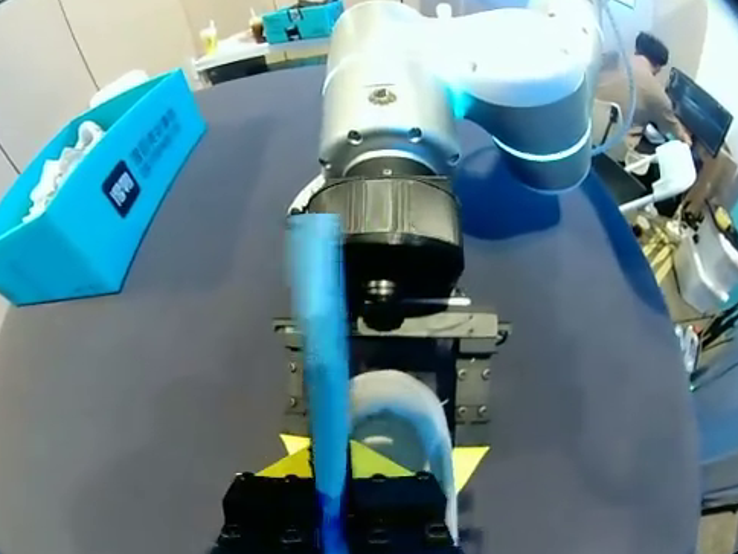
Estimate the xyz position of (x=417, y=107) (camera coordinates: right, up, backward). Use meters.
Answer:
(0.031, 0.102, -0.174)

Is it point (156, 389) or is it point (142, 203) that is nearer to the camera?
point (156, 389)

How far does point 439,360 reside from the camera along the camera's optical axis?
23.5cm

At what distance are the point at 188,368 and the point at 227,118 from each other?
48.6 cm

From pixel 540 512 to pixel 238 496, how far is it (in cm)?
21.9

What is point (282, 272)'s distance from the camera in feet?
0.955

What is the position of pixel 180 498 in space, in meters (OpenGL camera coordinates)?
(-0.141, -0.164, -0.170)

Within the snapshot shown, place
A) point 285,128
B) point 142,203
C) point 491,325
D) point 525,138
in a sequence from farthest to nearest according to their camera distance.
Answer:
point 285,128 > point 142,203 > point 525,138 > point 491,325

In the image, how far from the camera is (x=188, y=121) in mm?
432

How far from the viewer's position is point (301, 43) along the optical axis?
3.791 feet

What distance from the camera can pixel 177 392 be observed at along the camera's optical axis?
0.726ft

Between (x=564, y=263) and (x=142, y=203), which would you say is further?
(x=142, y=203)

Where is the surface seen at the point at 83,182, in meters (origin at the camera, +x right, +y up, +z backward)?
(-0.284, 0.111, -0.222)

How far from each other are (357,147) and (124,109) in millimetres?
552

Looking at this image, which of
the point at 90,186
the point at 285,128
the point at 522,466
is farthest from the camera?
the point at 285,128

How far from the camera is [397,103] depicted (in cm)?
17.3

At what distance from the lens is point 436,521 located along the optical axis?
0.213 feet

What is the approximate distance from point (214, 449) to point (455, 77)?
1.060 feet

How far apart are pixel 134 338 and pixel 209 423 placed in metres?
0.129

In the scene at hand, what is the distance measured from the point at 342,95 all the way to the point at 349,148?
4.3cm

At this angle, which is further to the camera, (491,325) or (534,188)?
(534,188)

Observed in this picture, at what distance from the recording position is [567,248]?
30.7 cm

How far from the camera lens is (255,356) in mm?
242
